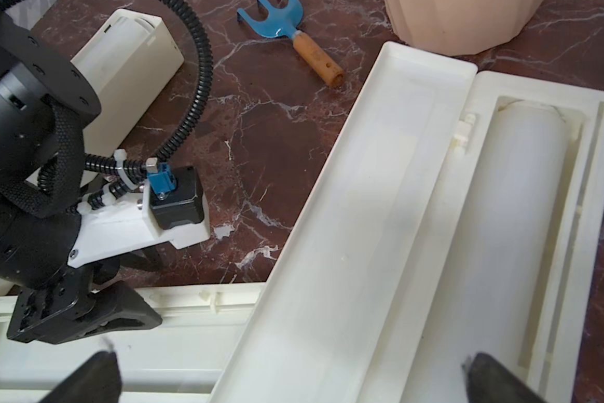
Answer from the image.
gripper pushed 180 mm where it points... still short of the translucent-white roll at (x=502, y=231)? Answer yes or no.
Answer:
no
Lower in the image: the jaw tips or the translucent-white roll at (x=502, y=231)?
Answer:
The jaw tips are lower in the image.
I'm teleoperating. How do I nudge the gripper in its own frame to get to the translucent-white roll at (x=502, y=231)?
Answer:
It's 13.9 cm to the right, 4.9 cm down and 12.6 cm forward.
